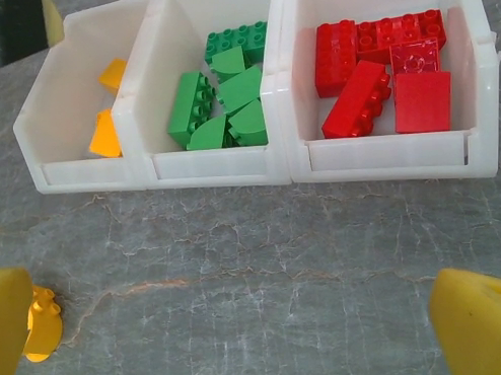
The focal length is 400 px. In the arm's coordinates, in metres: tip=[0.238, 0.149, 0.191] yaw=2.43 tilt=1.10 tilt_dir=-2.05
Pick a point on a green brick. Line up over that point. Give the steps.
Green brick: at (194, 98)
Going straight down, the gripper lands at: (357, 359)
Gap right in the picture ≈ -0.096 m
Gap up in the picture ≈ 0.196 m
Picture right, in the arm's axes = (cos(yaw), sin(yaw)) = (cos(2.43), sin(2.43)) = (-0.757, 0.653)
Picture up, in the arm's axes = (-sin(yaw), cos(yaw)) = (-0.653, -0.757)
Move = gap right * picture right + gap up * picture up = -0.096 * (-0.757, 0.653) + 0.196 * (-0.653, -0.757) = (-0.055, -0.211) m
Target = tip + move = (0.238, 0.149) + (-0.055, -0.211) = (0.183, -0.062) m
Distance to move = sqrt((-0.055)^2 + (-0.211)^2) = 0.218 m
Already lined up (within 0.02 m)? 0.218 >= 0.02, so no
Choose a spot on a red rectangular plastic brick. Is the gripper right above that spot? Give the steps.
Red rectangular plastic brick: at (365, 91)
Going straight down, the gripper lands at: (357, 359)
Gap right in the picture ≈ 0.039 m
Gap up in the picture ≈ 0.159 m
Picture right, in the arm's axes = (cos(yaw), sin(yaw)) = (cos(2.43), sin(2.43)) = (-0.757, 0.653)
Picture up, in the arm's axes = (-sin(yaw), cos(yaw)) = (-0.653, -0.757)
Move = gap right * picture right + gap up * picture up = 0.039 * (-0.757, 0.653) + 0.159 * (-0.653, -0.757) = (-0.133, -0.095) m
Target = tip + move = (0.238, 0.149) + (-0.133, -0.095) = (0.105, 0.054) m
Distance to move = sqrt((-0.133)^2 + (-0.095)^2) = 0.163 m
Lined up (within 0.02 m)? 0.163 >= 0.02, so no
